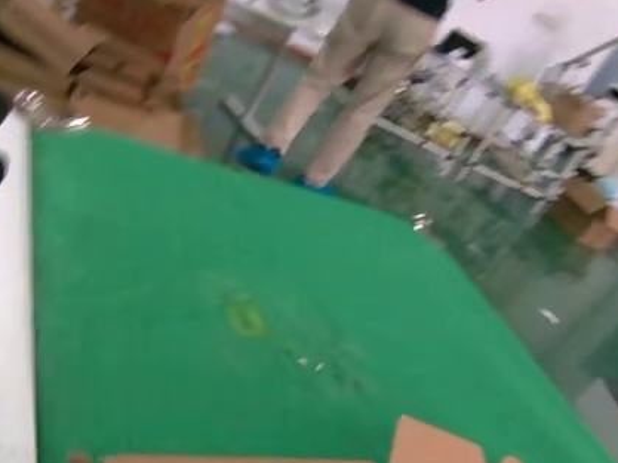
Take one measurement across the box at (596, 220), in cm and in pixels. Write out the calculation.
True span ≈ 58.7 cm
Endpoints: (563, 194), (617, 236)
Span in the image = √((617 - 563)² + (236 - 194)²) = 68 px
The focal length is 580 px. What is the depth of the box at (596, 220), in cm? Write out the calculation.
Distance from the camera = focal length × true span / span in the image = 580 × 58.7 / 68 = 500.7 cm
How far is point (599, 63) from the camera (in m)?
5.257
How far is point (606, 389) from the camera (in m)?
2.114
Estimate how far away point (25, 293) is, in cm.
42.2
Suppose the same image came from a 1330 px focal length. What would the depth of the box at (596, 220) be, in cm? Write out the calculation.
Distance from the camera = focal length × true span / span in the image = 1330 × 58.7 / 68 = 1148.1 cm
